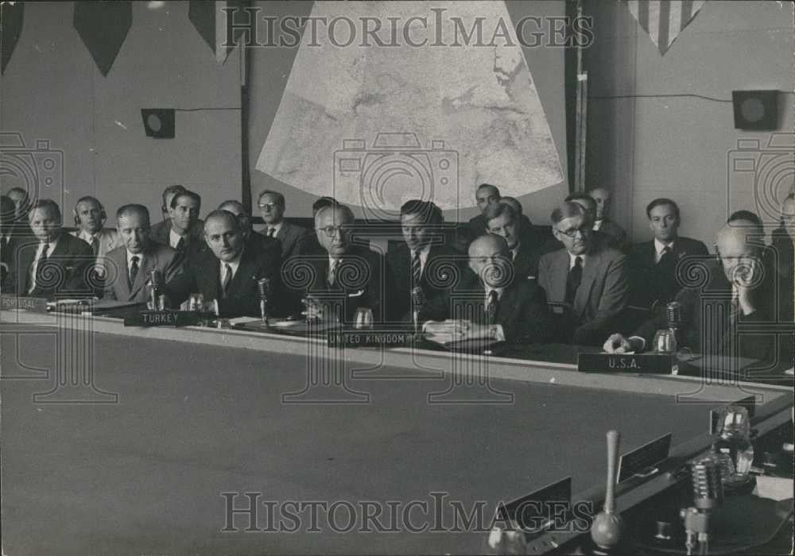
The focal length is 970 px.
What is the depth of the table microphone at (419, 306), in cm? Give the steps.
Edges: (417, 285), (418, 333)
Real span across the view ≈ 19.3 cm
Span in pixels = √((418 - 417)² + (333 - 285)²) = 48 px
Depth = focal length × real span / span in pixels = 970 × 19.3 / 48 = 390.0 cm
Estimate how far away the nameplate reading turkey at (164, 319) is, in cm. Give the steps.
Edges: (123, 318), (216, 318)
Real span across the view ≈ 38.6 cm
Span in pixels = 216 - 123 = 93 px
Depth = focal length × real span / span in pixels = 970 × 38.6 / 93 = 402.6 cm
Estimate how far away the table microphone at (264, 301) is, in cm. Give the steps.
Edges: (263, 277), (266, 326)
Real span across the view ≈ 19.9 cm
Span in pixels = √((266 - 263)² + (326 - 277)²) = 49 px
Depth = focal length × real span / span in pixels = 970 × 19.9 / 49 = 393.9 cm
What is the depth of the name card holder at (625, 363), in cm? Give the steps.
Edges: (577, 362), (674, 364)
Real span across the view ≈ 29.9 cm
Span in pixels = √((674 - 577)² + (364 - 362)²) = 97 px
Depth = focal length × real span / span in pixels = 970 × 29.9 / 97 = 299.0 cm
